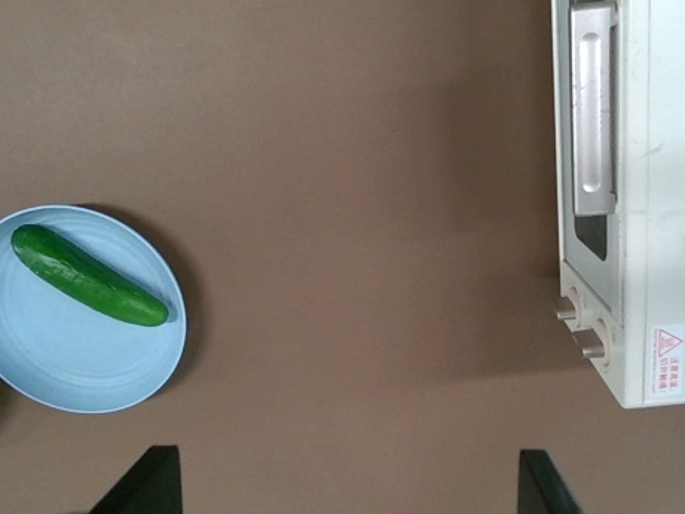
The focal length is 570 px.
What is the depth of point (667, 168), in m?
0.357
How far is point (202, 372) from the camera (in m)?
0.619
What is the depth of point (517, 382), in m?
0.631
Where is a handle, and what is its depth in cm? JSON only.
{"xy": [592, 21], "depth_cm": 34.8}
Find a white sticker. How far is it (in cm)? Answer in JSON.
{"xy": [667, 340], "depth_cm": 39.2}
